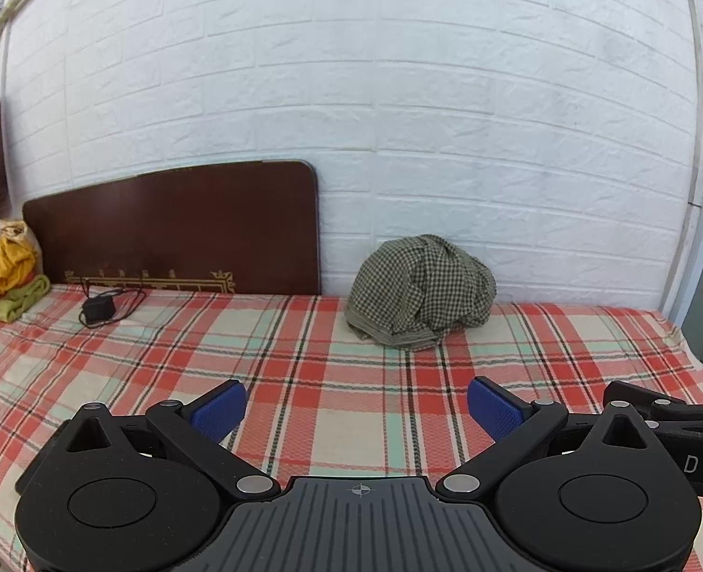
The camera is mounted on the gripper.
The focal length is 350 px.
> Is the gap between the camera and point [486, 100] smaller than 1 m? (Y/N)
Y
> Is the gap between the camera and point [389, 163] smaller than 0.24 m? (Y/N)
N
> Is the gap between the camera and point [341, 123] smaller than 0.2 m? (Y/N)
N
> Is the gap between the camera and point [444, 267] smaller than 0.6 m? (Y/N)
Y
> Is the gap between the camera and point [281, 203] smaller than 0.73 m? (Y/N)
Y
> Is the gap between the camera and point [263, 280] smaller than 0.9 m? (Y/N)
Y
